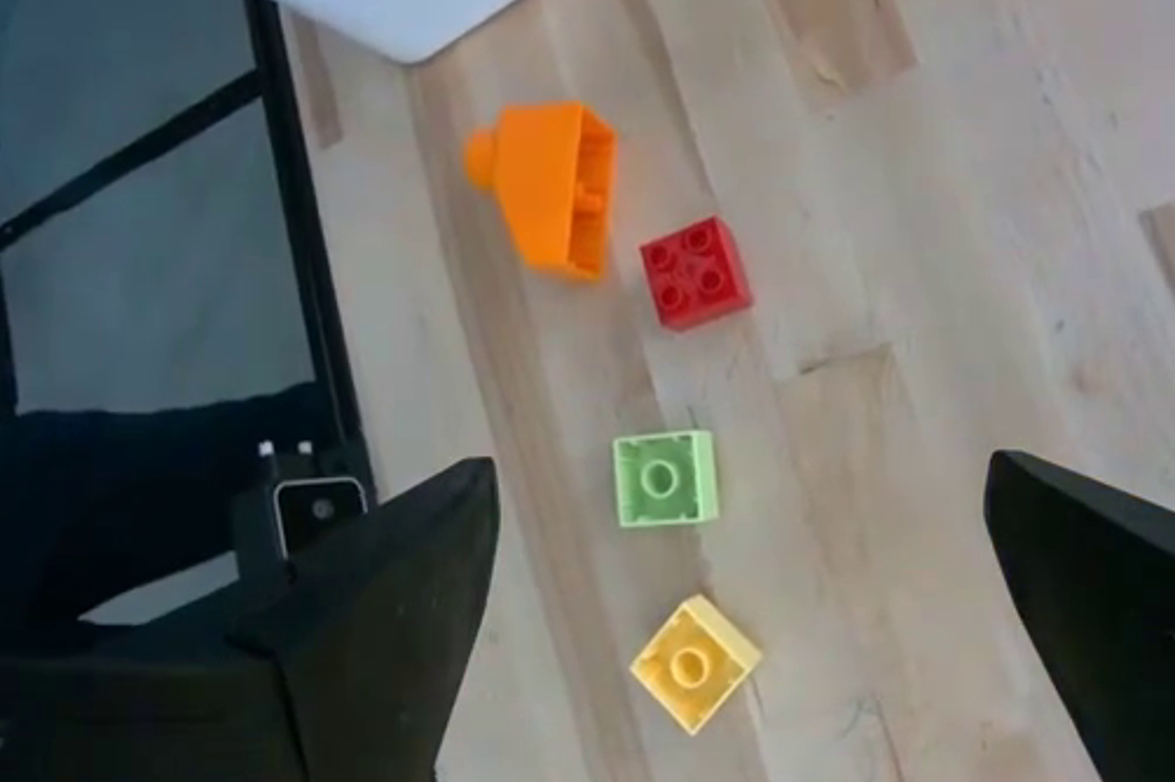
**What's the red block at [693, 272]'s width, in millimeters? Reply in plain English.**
A grasp on the red block at [693, 272] requires a jaw opening of about 33 millimeters.

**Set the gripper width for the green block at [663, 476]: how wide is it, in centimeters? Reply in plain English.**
To fit around the green block at [663, 476], the fingers should spread 3.6 centimeters.

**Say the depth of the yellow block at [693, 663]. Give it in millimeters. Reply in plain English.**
Measured from the camera, the yellow block at [693, 663] is 261 millimeters away.

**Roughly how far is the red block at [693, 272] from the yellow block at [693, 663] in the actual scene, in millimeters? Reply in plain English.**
As the crow flies, the red block at [693, 272] to the yellow block at [693, 663] is 137 millimeters.

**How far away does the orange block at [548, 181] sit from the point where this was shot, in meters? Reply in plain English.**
The camera sees the orange block at [548, 181] at a depth of 0.287 meters.

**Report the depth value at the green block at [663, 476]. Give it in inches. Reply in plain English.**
The range from the camera to the green block at [663, 476] is 10.7 inches.

